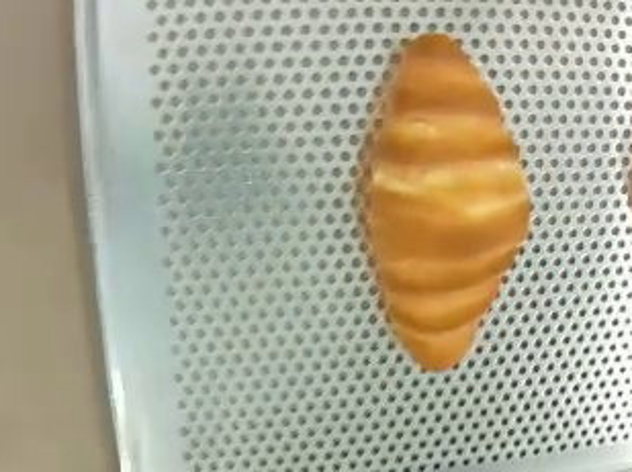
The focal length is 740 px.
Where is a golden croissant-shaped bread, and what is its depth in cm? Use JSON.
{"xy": [446, 182], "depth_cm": 28.8}
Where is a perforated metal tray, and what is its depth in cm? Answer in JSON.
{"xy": [246, 15], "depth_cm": 30.1}
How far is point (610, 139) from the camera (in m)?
0.341
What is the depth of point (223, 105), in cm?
31.0
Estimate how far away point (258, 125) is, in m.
0.315
